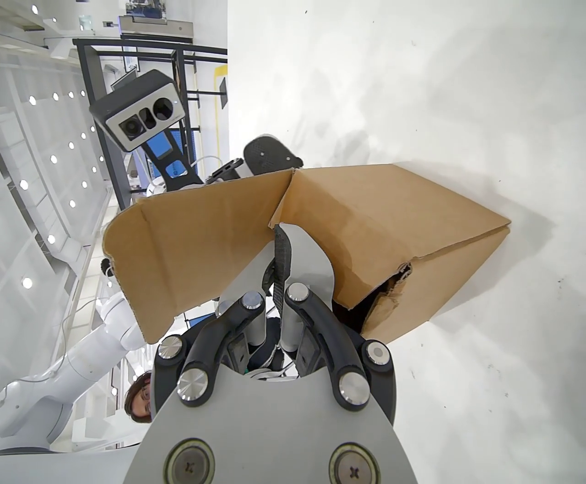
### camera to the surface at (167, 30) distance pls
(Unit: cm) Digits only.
296.5

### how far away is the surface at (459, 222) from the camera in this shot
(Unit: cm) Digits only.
9.5

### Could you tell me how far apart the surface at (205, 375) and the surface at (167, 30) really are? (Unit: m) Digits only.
4.509

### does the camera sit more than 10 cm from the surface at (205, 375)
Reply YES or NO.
NO

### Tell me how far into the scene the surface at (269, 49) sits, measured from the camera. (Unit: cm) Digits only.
27.3

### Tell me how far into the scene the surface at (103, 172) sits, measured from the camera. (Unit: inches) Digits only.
204.7

